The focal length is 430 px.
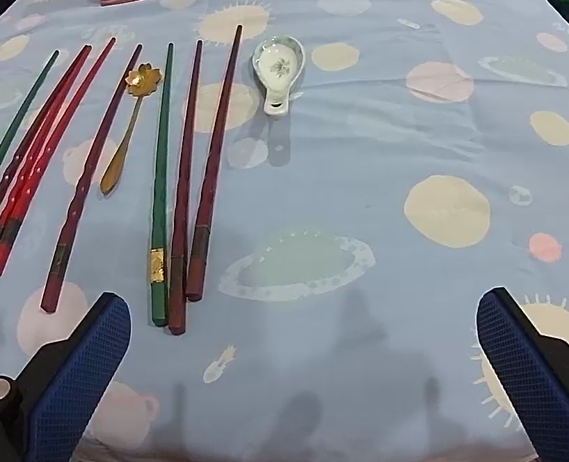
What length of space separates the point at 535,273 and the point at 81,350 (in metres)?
0.202

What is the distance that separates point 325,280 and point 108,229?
125mm

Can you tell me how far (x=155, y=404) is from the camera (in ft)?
0.584

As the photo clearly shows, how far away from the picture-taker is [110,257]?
222mm

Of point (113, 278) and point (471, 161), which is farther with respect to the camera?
point (471, 161)

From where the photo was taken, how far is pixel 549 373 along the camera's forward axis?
74mm

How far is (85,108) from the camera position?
0.969ft

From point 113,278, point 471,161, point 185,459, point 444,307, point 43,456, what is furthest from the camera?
point 471,161

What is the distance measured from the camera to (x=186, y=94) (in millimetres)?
292

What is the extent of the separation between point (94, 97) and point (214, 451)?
0.266 m

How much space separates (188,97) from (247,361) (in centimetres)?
19.0

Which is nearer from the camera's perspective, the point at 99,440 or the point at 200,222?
the point at 99,440

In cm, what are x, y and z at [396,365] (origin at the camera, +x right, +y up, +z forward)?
(4.8, -6.0, 18.0)

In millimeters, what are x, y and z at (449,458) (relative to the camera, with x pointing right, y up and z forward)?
(69, -101, 159)

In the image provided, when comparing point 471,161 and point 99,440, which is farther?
point 471,161

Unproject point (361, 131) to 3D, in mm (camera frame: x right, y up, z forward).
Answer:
(47, 61, 256)

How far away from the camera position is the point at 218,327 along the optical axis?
0.645 ft

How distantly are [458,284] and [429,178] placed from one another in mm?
66

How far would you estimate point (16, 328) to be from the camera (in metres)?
0.201

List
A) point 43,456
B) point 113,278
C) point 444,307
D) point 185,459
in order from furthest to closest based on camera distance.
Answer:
point 113,278
point 444,307
point 185,459
point 43,456

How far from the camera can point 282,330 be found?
0.636 feet

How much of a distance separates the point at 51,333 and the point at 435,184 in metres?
0.224

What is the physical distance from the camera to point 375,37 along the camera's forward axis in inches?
12.16
